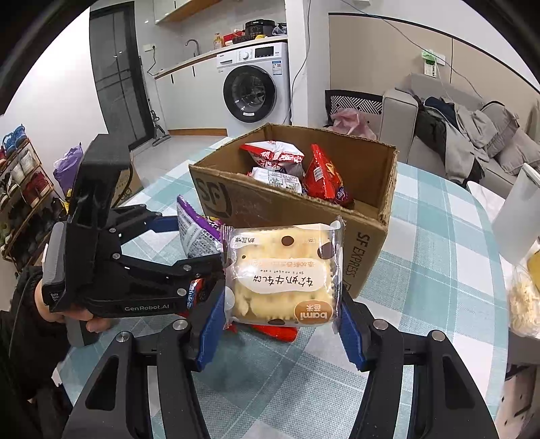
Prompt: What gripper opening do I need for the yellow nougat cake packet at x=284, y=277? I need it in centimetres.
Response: 6.4

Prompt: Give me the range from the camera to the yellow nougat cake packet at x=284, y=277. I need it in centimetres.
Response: 10.7

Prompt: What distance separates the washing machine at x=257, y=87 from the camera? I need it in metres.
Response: 1.309

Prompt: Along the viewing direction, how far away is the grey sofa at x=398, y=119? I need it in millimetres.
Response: 812

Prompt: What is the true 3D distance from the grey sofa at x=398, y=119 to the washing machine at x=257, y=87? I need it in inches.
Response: 42.5

